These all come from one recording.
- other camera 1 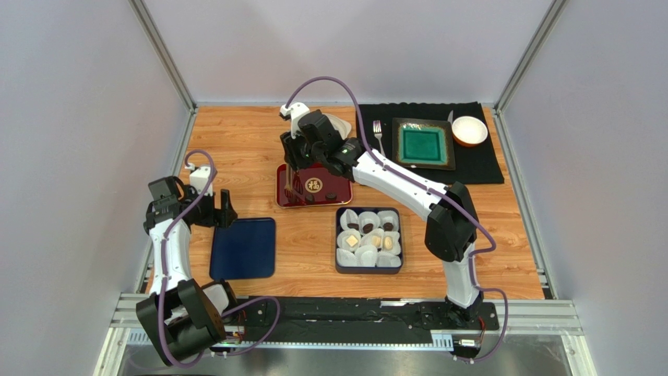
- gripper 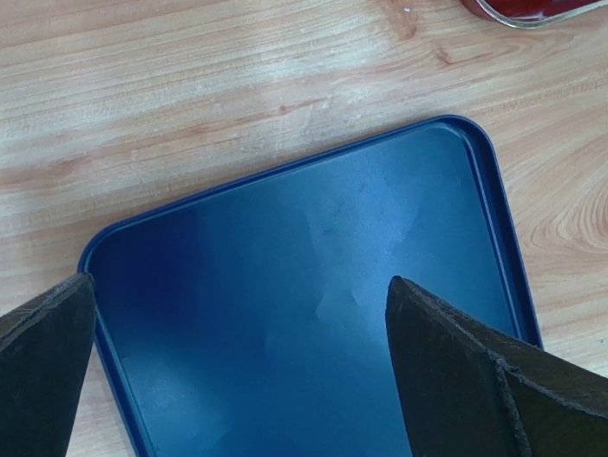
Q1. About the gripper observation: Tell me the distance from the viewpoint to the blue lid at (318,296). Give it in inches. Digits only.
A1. 9.9

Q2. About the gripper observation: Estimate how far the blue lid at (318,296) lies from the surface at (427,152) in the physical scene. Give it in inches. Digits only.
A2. 3.2

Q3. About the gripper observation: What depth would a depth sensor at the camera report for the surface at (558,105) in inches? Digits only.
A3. 10.8

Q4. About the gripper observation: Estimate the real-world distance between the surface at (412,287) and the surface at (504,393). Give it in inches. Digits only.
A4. 2.0

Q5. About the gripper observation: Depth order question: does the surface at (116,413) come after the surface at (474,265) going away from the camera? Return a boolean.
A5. False

